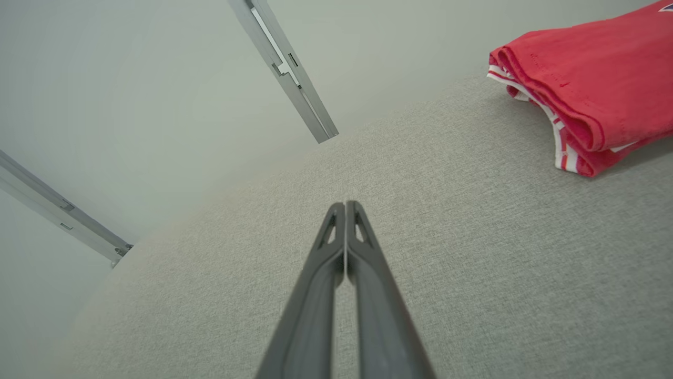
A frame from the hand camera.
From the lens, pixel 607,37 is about 21.8 centimeters away.
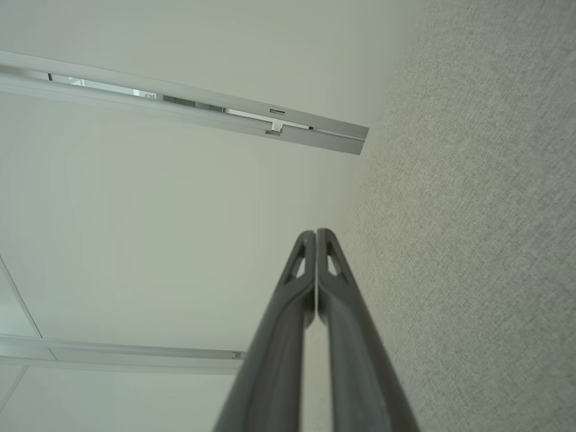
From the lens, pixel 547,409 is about 12.9 centimeters away.
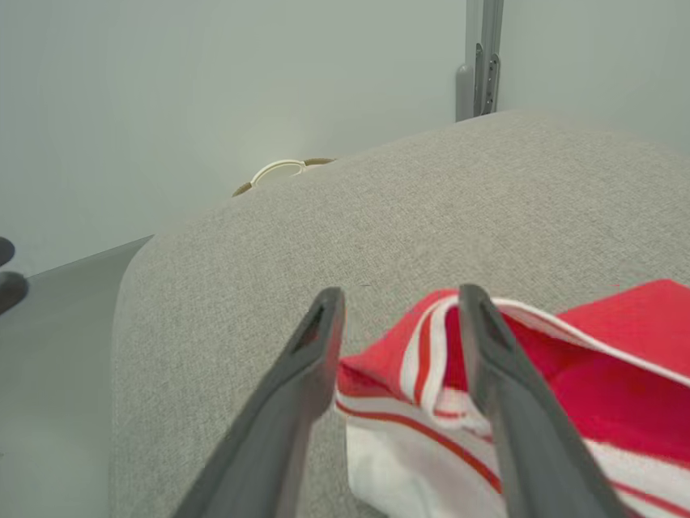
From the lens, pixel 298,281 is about 27.6 centimeters away.
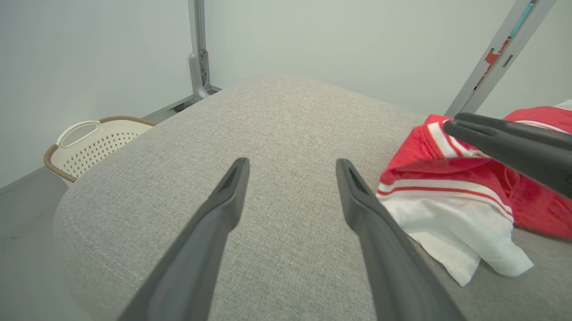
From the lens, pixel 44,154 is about 50.1 centimeters away.
